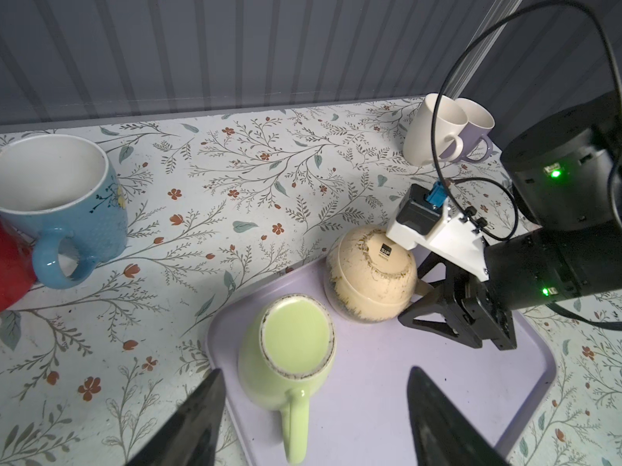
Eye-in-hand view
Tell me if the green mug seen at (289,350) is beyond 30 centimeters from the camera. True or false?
false
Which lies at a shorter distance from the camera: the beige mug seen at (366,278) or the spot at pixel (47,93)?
beige mug seen at (366,278)
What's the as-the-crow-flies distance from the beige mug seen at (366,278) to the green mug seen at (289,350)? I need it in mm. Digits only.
103
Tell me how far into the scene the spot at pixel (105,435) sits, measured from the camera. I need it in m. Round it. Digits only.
0.22
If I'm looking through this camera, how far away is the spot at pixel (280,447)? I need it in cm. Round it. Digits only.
24
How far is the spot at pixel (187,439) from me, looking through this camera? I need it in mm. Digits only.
68
